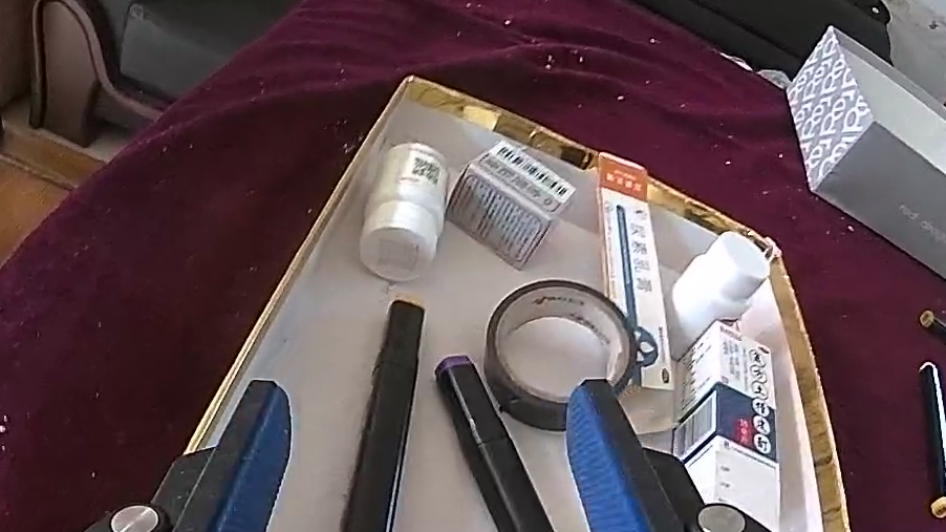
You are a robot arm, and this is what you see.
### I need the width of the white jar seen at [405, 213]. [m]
0.033 m

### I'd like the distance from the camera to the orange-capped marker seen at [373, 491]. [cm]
18.0 cm

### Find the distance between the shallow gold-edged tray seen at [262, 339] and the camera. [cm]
18.4 cm

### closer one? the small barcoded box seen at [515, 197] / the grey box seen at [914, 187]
the small barcoded box

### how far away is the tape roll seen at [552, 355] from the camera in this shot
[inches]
9.9 in

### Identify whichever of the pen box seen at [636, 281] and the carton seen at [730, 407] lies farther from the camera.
the pen box

